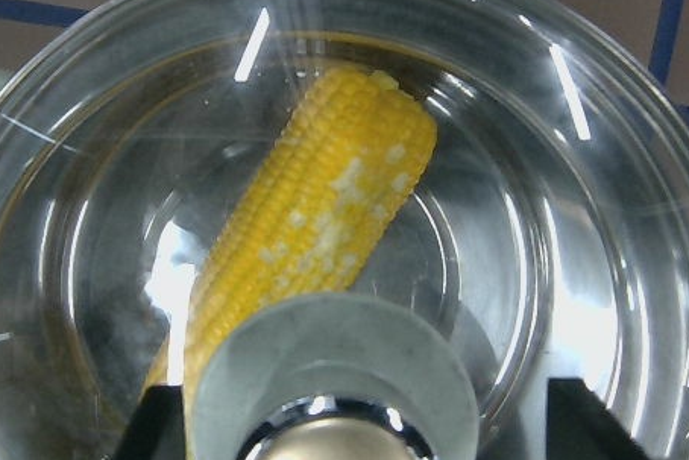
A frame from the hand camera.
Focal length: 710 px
1. Using the camera on my hand, how far up or down is the corn from where I point?
A) up by 4.6 cm
B) down by 4.6 cm
A
2. left/right distance from the fingertips to the lid at (568,267)
A) right by 8.6 cm
B) left by 8.6 cm
A
3. From the fingertips, how far forward (along the gripper axis) is the lid at (568,267)?
A) 6.2 cm
B) 11.0 cm
B
4. Report the depth value at the corn.
A) 23.9 cm
B) 13.4 cm
A
